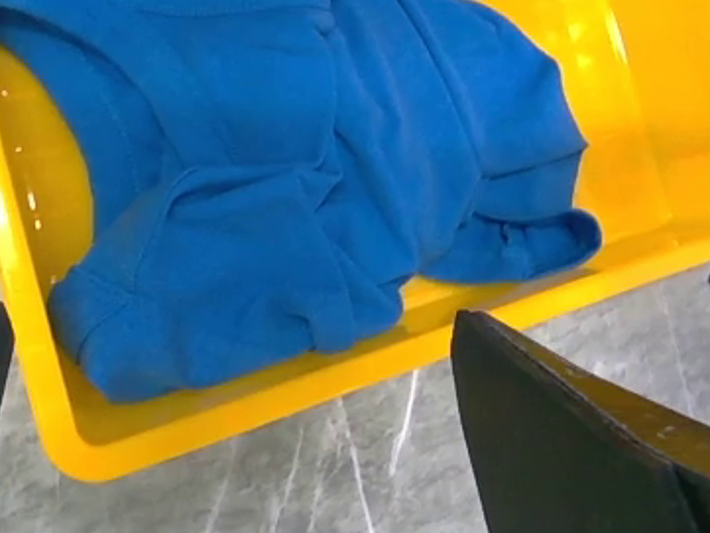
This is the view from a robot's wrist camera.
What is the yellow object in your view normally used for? It is normally used for holding or carrying things.
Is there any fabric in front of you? Yes, there is.
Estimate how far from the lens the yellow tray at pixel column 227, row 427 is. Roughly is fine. Roughly 11 inches.
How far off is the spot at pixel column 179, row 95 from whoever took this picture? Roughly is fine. The depth is 12 inches.
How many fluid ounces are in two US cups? 16 fluid ounces
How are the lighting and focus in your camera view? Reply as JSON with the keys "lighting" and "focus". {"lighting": "bright", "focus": "slightly soft"}
